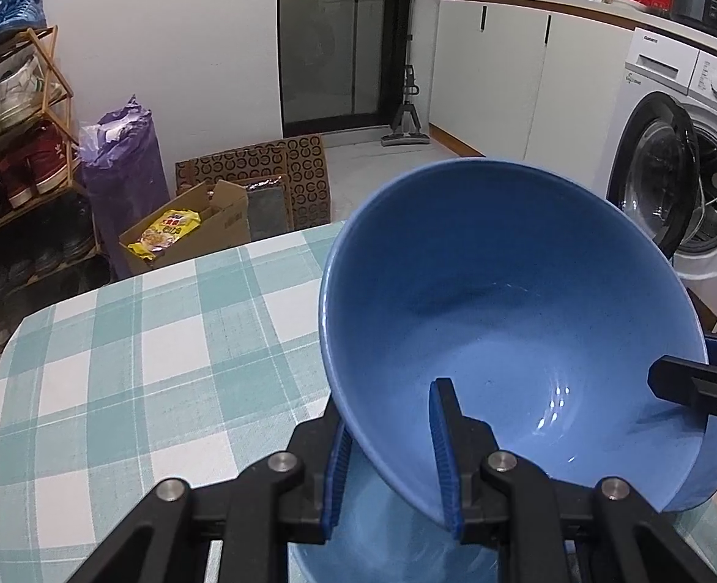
Q: Need depth of the surface at (x=578, y=392) from the camera.
1. 9cm 2. 30cm 3. 17cm 4. 5cm
A: 3
Q: What depth would a depth sensor at the camera report for the surface at (x=82, y=314)?
1. 40cm 2. 74cm
A: 1
Q: In this picture, how far from the camera is the surface at (x=380, y=243)?
1. 26cm 2. 15cm 3. 9cm 4. 43cm
A: 2
Q: Given the surface at (x=202, y=174) and the surface at (x=134, y=268), return the one farther from the camera.
1. the surface at (x=134, y=268) 2. the surface at (x=202, y=174)
A: 2
Q: What distance separates the surface at (x=630, y=17) from the camera?
1. 125cm 2. 68cm
A: 2
